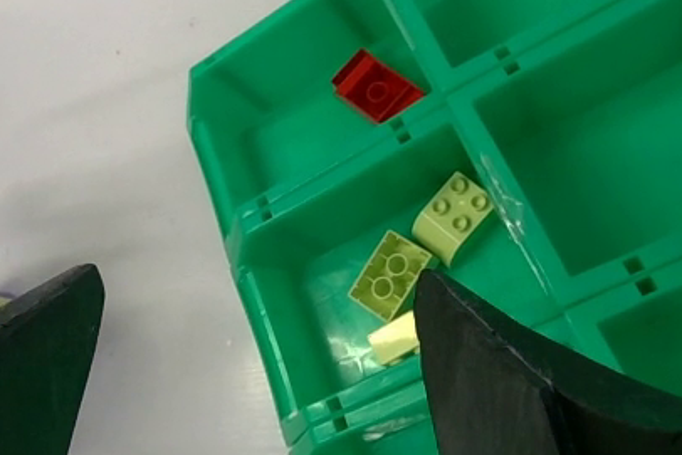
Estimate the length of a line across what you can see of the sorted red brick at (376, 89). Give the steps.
Actual size ≈ 3.2 cm
Edges: (359, 111), (391, 70)
Apparent size = √((391 − 359)² + (111 − 70)²) = 52 px
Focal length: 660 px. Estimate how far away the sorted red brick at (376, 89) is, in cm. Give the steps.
Distance = focal length × actual size / apparent size = 660 × 3.2 / 52 = 40.6 cm
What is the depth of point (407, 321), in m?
0.362
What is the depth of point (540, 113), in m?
0.359
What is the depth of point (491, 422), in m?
0.095
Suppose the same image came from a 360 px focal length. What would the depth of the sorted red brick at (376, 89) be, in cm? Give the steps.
Distance = focal length × actual size / apparent size = 360 × 3.2 / 52 = 22.2 cm
